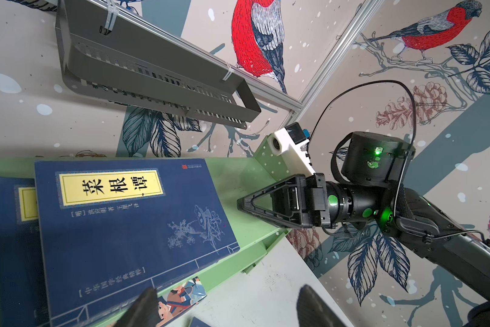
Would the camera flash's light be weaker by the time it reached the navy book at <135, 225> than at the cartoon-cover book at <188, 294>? no
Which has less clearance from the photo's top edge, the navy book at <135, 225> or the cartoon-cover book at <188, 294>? the navy book
